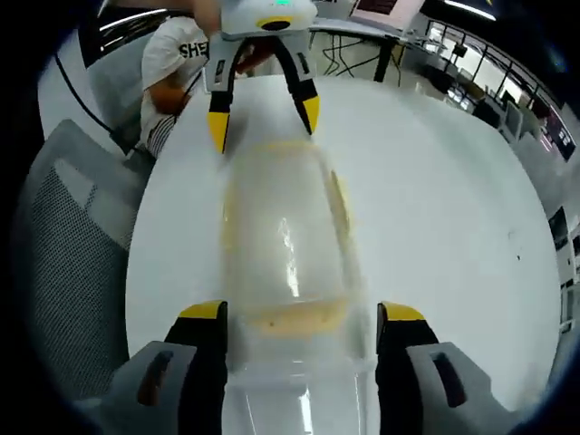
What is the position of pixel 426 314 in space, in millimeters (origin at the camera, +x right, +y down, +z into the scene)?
(129, 93, 143)

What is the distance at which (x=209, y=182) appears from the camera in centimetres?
19.9

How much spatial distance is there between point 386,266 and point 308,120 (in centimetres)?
17.5

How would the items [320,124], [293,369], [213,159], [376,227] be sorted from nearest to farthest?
1. [293,369]
2. [376,227]
3. [213,159]
4. [320,124]

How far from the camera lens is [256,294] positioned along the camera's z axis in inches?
5.88

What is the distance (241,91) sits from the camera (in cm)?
30.9

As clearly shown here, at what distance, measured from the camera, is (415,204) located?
199mm

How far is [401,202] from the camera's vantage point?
199 mm

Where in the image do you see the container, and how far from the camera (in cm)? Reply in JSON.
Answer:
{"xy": [285, 236], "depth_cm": 17.4}

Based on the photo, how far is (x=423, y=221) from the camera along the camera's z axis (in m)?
0.189

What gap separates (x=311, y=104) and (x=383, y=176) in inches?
4.77

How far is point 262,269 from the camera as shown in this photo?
0.159m

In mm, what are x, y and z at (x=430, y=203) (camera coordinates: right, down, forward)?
(170, -22, 202)

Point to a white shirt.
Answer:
(177, 63)

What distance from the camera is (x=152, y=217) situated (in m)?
0.177

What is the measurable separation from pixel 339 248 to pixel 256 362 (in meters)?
0.125

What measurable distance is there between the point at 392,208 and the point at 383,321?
0.142 metres

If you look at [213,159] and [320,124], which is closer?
[213,159]

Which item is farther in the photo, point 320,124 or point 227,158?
point 320,124
